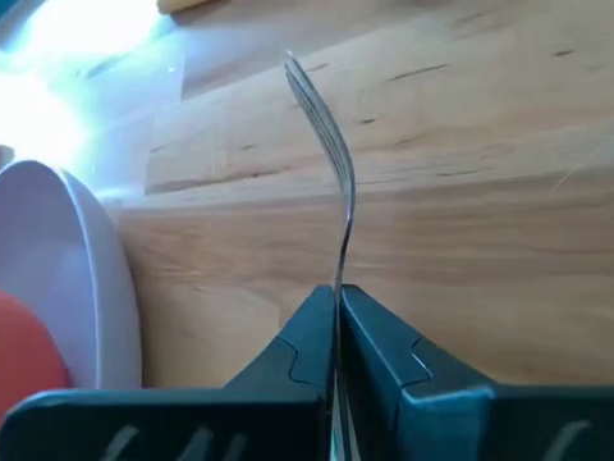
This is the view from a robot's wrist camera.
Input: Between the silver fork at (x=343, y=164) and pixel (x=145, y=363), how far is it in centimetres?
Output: 13.7 centimetres.
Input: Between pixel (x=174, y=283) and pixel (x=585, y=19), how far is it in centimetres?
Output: 18.0 centimetres.
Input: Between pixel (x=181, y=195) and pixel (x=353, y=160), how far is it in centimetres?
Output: 9.7 centimetres.
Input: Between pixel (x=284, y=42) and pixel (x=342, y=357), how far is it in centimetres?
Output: 13.7 centimetres.
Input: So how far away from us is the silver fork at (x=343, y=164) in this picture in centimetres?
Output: 14.7 centimetres.
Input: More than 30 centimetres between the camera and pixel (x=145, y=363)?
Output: Nope.
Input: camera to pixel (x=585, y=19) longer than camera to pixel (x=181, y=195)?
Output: Nope.
